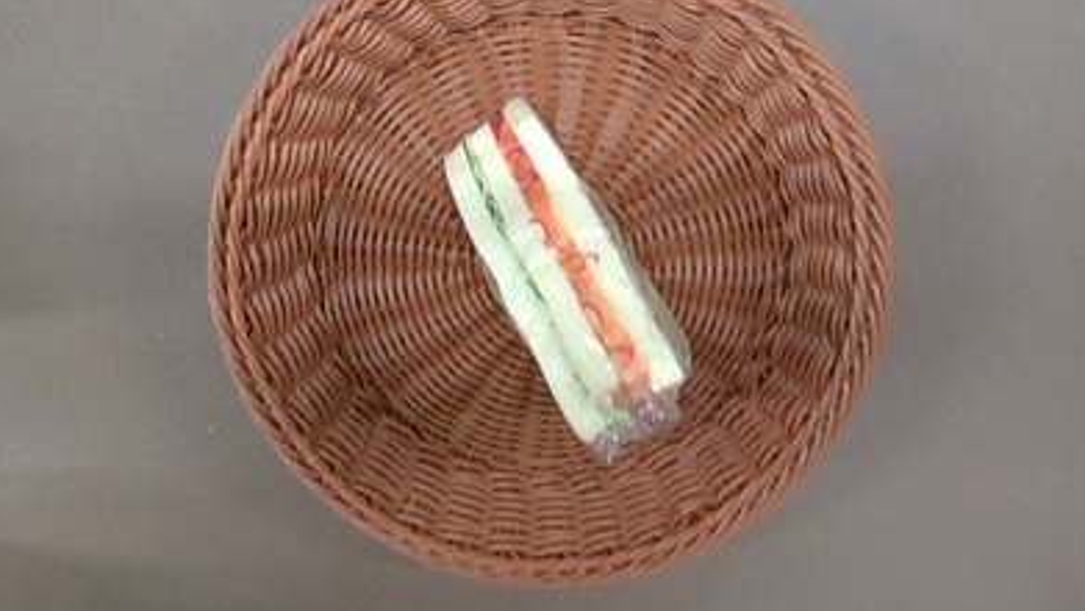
If the ratio of the length of the sandwich to the length of the basket near column 703, row 112 were reported as less than 1, would that be an error?
no
Which of the sandwich or the basket near column 703, row 112 would leave more free room in a box after being packed?
the sandwich
